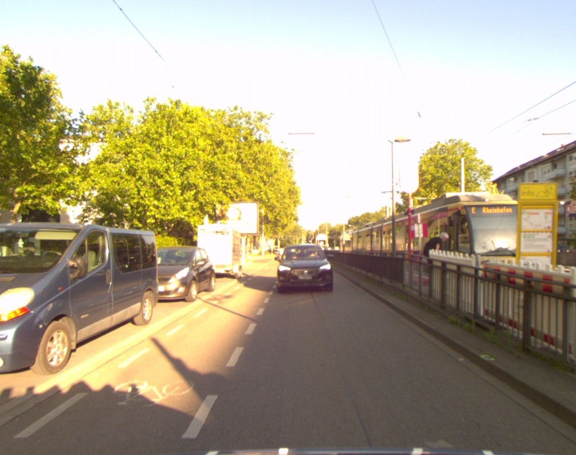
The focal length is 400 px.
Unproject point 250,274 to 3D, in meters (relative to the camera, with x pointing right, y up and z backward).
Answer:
(-2.25, -2.80, -23.35)

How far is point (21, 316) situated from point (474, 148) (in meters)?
62.9

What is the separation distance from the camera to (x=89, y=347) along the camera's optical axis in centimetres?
565

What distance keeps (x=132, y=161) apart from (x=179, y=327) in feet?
73.2

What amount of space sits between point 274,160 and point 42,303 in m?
33.5

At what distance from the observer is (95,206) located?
3155 cm

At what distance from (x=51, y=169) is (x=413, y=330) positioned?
41.1 ft

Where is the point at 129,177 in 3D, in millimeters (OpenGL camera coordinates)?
(-11538, 3574, -28868)

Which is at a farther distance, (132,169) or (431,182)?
(431,182)

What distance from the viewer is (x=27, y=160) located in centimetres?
1296

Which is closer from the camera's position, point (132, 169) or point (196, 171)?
point (132, 169)

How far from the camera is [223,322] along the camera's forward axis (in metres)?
8.84

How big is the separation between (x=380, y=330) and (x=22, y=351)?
5887mm

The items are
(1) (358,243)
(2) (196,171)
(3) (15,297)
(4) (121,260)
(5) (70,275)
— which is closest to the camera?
(3) (15,297)

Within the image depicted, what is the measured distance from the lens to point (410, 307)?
9.35 m

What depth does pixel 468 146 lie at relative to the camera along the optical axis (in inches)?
2224

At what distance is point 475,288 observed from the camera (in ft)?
20.3

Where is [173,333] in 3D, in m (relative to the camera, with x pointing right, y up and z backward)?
(-2.31, -2.13, -7.79)

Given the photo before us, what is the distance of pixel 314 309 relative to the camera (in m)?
10.4

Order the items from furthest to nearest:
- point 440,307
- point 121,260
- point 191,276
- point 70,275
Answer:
point 191,276, point 440,307, point 121,260, point 70,275

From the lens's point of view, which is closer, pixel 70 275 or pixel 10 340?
pixel 10 340

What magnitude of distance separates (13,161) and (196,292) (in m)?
7.83

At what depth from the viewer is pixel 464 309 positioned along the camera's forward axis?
6.70 m
